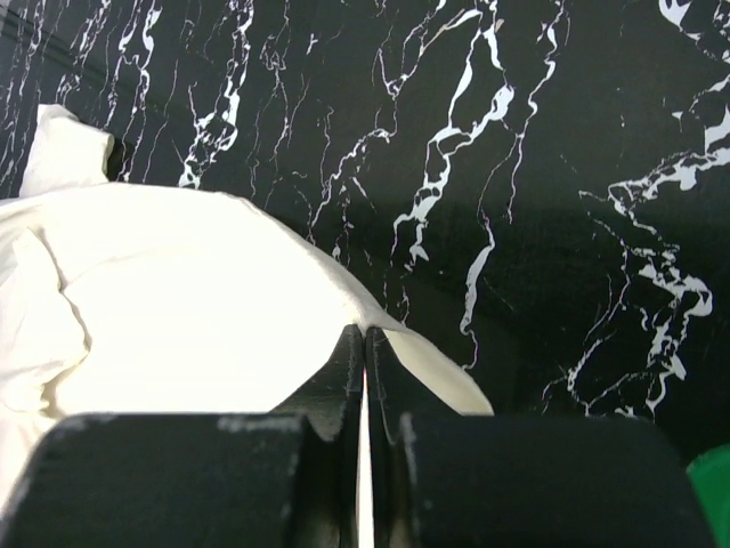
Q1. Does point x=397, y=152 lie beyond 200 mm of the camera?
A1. yes

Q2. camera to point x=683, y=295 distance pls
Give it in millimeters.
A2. about 194 mm

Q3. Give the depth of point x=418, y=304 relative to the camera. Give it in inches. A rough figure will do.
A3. about 10 in

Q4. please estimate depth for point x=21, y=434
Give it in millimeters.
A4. about 419 mm

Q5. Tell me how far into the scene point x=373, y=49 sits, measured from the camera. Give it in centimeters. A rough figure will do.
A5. about 30 cm

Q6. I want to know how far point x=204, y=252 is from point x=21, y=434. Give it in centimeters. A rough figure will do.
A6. about 28 cm

